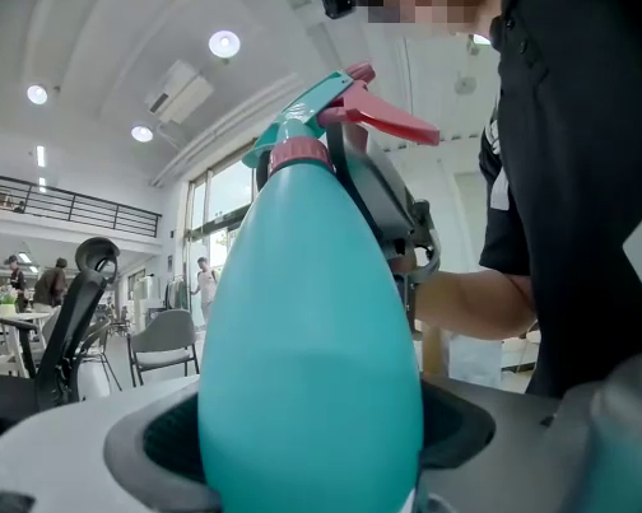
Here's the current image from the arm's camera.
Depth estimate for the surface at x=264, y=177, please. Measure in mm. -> 118mm.
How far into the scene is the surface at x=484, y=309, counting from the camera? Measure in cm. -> 21.5cm.
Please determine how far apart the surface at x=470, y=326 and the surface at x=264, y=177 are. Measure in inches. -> 12.2in.
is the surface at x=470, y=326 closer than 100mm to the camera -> No.
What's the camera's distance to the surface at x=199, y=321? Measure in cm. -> 354.5cm.
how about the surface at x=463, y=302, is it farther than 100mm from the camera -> Yes.
